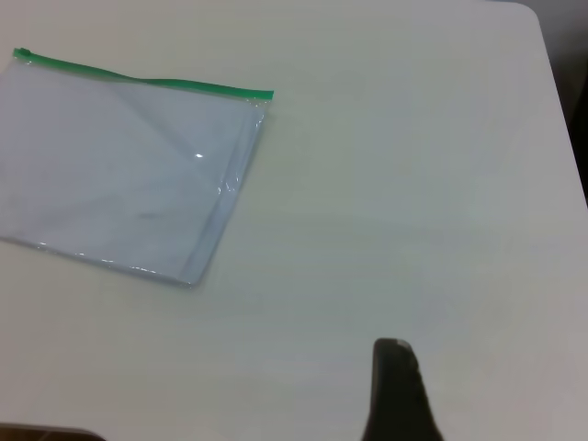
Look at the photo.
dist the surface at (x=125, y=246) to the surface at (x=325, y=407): 24.0cm
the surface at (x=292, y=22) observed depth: 70.4cm
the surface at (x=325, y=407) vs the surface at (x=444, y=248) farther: the surface at (x=444, y=248)
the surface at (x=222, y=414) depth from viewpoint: 46.2cm
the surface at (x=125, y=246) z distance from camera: 53.9cm
